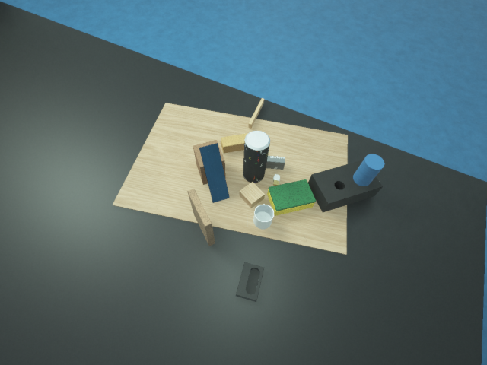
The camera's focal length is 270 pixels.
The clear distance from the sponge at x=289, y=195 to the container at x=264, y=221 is 10mm.
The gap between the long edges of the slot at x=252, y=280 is 21mm.
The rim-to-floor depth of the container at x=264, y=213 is 33mm.
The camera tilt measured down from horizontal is 58°.
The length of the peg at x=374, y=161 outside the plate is 67mm.
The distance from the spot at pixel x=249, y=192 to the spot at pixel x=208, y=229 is 159mm.
